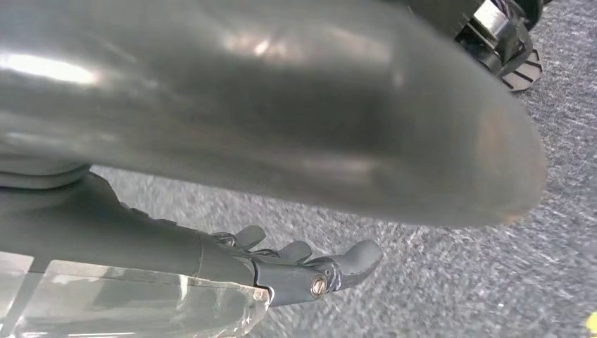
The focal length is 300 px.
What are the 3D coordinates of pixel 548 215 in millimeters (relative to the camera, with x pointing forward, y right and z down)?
(504, 422, 72)

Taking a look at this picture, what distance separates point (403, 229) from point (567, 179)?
0.28 meters

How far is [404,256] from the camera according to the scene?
594 millimetres

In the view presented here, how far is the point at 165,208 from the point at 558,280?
0.93m

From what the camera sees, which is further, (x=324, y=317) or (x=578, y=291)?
(x=324, y=317)

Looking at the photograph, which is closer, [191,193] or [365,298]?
[365,298]

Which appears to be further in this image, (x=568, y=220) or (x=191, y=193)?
(x=191, y=193)

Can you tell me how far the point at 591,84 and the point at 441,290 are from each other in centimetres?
43.6

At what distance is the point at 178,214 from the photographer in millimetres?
883

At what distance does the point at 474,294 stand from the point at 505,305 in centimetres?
4.7

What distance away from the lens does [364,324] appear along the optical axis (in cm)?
61.4

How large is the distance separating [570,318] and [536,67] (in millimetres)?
424

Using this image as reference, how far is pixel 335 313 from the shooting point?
641 mm

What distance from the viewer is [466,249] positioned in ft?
1.80

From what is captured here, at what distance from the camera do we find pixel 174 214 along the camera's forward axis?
0.89 meters

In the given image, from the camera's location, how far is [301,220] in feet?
2.30

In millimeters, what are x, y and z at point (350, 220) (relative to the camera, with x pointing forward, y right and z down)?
(651, 113, 103)

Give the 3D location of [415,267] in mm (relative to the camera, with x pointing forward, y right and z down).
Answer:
(582, 228, 184)

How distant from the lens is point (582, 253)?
1.564 ft

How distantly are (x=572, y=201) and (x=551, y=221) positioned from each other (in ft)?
0.15

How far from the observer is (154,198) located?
0.94 meters
